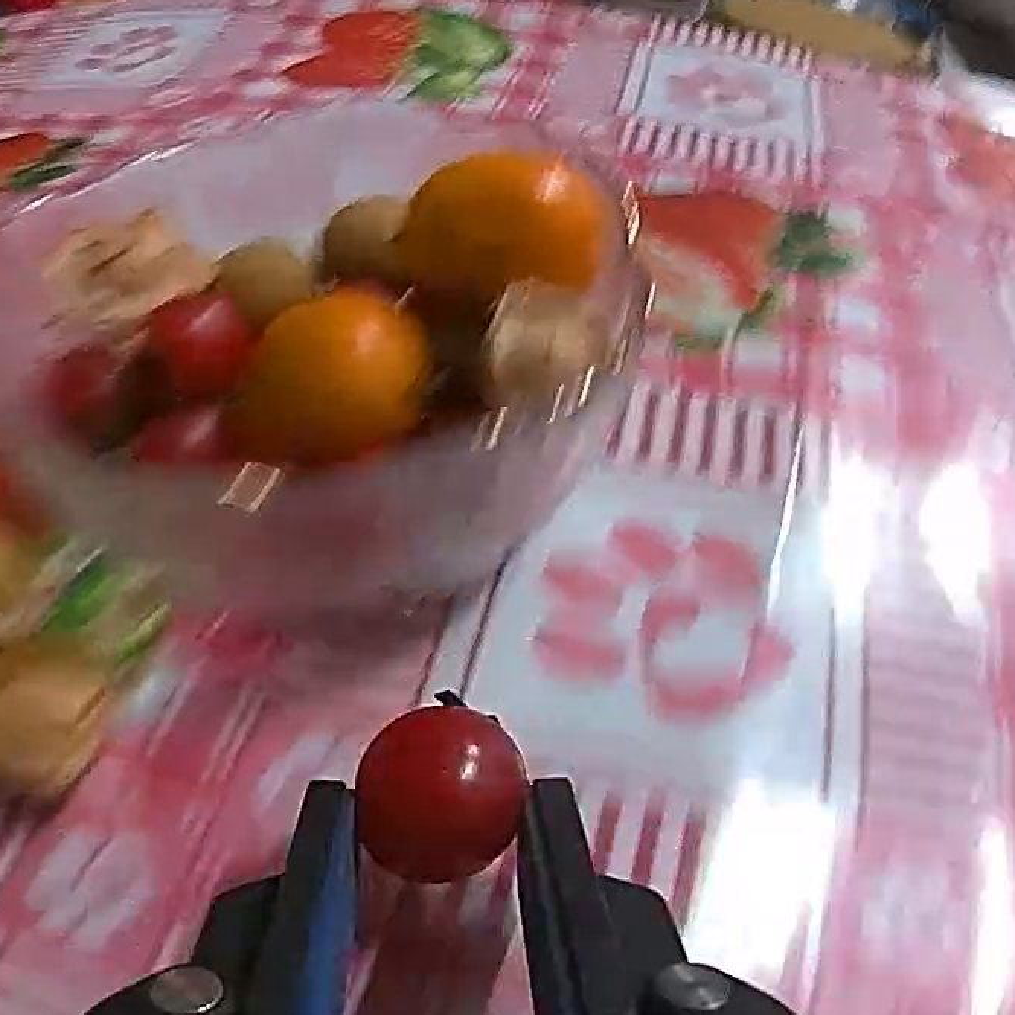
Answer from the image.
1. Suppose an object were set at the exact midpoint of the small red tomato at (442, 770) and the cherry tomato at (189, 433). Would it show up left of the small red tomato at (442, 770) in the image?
yes
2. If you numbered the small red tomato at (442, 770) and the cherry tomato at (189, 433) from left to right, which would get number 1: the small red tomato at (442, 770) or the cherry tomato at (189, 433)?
the cherry tomato
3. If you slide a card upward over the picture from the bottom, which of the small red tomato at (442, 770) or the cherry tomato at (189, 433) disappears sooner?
the small red tomato
